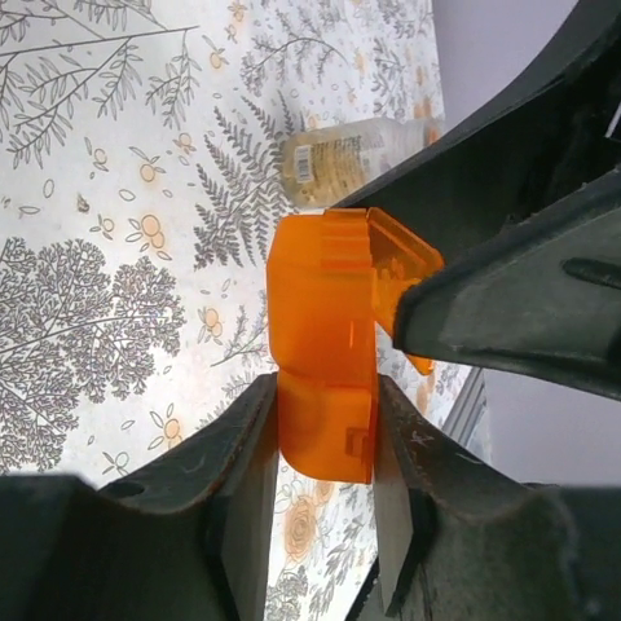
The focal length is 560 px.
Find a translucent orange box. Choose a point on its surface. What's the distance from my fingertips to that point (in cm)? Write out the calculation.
Where the fingertips would meet: at (322, 386), depth ≈ 14.9 cm
Translucent orange box: at (321, 304), depth ≈ 11.3 cm
Ahead = object depth - fingertip depth = 11.3 - 14.9 = -3.6 cm
Right of the fingertips ≈ 0.0 cm
Down from the fingertips ≈ -2.1 cm
Total distance = √(ahead² + right² + down²) = √((-3.6)² + 0.0² + (-2.1)²) = 4.2 cm
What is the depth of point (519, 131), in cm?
14.4
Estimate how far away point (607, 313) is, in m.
0.116
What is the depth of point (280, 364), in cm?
12.1
